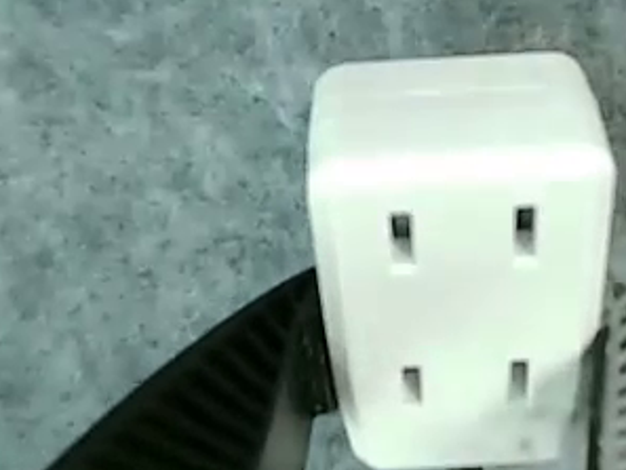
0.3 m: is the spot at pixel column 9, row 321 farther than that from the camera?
No
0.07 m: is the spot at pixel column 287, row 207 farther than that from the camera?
Yes
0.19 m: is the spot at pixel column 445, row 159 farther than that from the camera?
No
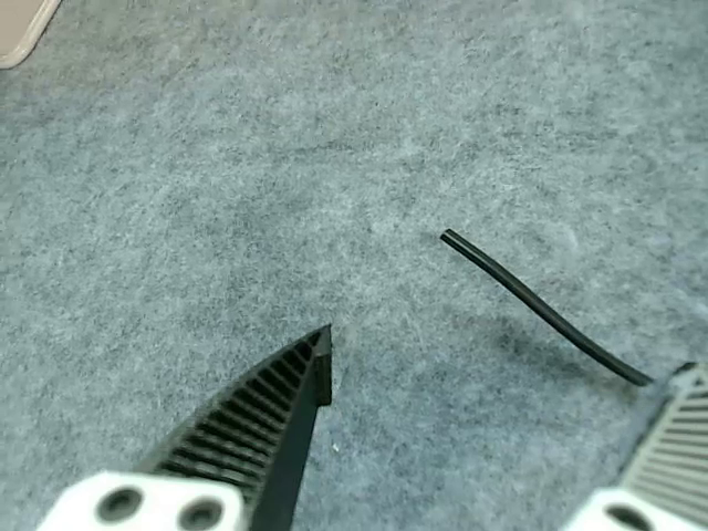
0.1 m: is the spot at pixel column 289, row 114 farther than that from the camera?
Yes
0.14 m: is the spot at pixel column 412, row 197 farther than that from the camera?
Yes
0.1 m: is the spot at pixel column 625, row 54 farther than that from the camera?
Yes
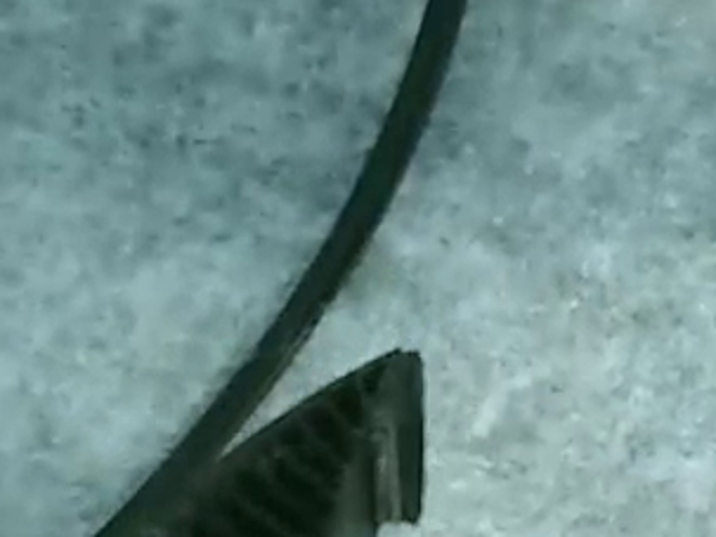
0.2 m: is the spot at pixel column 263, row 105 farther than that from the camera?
No
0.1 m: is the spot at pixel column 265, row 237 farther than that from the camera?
Yes
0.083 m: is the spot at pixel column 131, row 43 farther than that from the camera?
Yes
